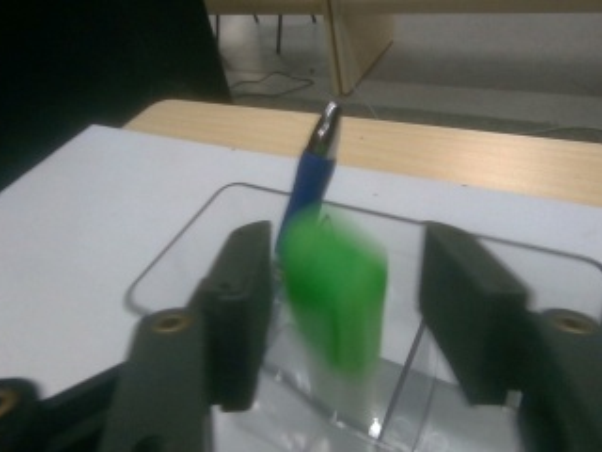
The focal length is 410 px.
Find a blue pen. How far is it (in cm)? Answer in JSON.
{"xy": [316, 161], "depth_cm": 11.6}
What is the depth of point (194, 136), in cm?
43.5
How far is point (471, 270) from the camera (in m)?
0.078
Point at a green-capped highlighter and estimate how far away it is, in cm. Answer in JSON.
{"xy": [333, 260], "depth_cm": 9.5}
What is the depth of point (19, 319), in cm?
26.7
